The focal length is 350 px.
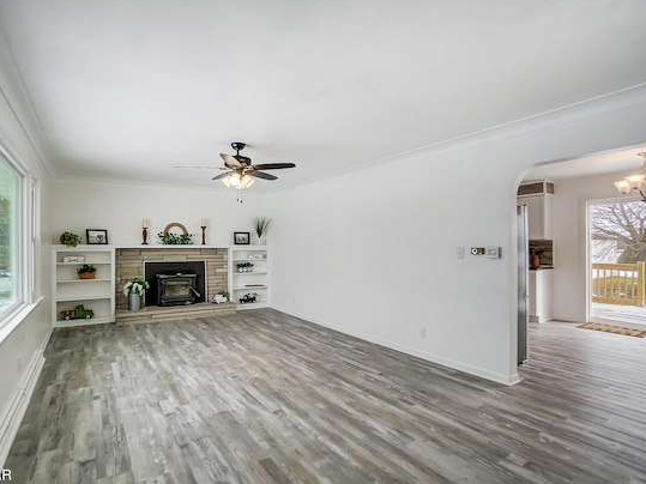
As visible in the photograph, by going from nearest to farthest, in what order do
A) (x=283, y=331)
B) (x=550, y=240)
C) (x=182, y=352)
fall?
(x=182, y=352) < (x=283, y=331) < (x=550, y=240)

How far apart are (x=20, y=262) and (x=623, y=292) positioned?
9.03 metres

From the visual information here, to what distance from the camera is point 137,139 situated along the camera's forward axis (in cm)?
398

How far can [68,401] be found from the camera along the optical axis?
308 centimetres

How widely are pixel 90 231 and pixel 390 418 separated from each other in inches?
238

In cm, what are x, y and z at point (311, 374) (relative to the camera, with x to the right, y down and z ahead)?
(-14, 147, 391)

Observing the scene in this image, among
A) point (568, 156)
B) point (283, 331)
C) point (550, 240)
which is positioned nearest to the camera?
point (568, 156)

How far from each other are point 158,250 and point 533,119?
21.2 ft

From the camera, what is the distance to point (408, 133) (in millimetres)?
3880

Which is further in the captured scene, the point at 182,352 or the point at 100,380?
the point at 182,352

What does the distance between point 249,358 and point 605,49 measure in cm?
432

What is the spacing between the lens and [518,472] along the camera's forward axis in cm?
231

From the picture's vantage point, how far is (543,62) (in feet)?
7.92

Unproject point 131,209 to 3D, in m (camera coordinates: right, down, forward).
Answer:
(-3.75, -0.64, 6.69)

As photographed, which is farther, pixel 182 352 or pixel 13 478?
pixel 182 352

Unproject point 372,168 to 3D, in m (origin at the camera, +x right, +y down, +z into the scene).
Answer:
(0.71, -1.09, 5.24)

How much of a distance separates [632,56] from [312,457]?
3.34 m

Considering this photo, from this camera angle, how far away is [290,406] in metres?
3.13

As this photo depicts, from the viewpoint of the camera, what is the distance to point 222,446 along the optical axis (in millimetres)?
2495

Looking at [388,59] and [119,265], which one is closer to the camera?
[388,59]

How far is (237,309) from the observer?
756cm

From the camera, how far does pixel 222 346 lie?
488cm

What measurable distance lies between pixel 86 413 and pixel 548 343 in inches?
229
